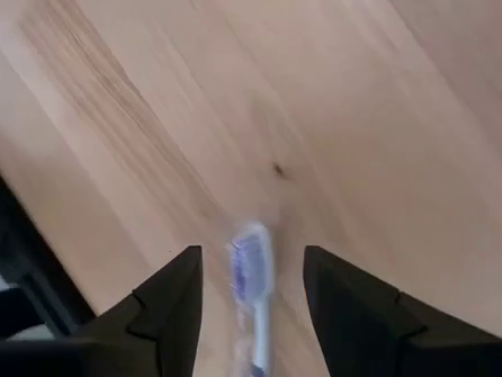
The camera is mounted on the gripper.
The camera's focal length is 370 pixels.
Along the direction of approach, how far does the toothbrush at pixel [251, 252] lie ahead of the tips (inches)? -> Approximately 1.4 inches.
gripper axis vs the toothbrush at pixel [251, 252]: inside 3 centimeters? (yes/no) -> Yes.
